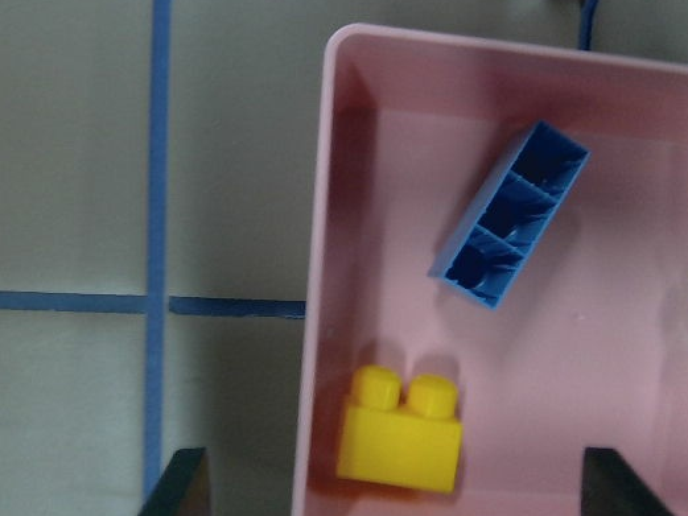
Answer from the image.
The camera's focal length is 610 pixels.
**How far away does the yellow brick at (402, 432) sit from the point where this was shot? Answer in a sentence.**
The yellow brick at (402, 432) sits about 32.6 cm away.

**How far away does the spot at (472, 454) sit from the point where this was shot? Answer in a sentence.**
The spot at (472, 454) sits about 36.3 cm away.

**How far away does the spot at (629, 429) sit from the point where this was shot? Answer in a sentence.**
The spot at (629, 429) sits about 37.1 cm away.

**How far away does the spot at (283, 190) sit from the point where this was shot? Answer in a sentence.**
The spot at (283, 190) sits about 35.1 cm away.

**How far away does the spot at (386, 149) sit from the point where this was shot? Answer in a sentence.**
The spot at (386, 149) sits about 35.3 cm away.

